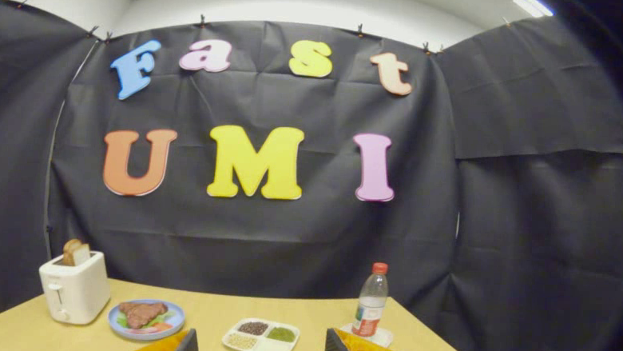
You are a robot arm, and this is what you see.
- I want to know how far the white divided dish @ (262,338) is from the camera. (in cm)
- About 44.5 centimeters.
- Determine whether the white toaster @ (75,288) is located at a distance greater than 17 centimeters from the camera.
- yes
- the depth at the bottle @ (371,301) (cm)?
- I'd estimate 47.0 centimeters.
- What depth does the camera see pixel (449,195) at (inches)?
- I'd estimate 41.0 inches.
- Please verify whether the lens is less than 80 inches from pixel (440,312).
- yes
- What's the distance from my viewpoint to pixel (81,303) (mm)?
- Pixel (81,303) sits about 324 millimeters away.
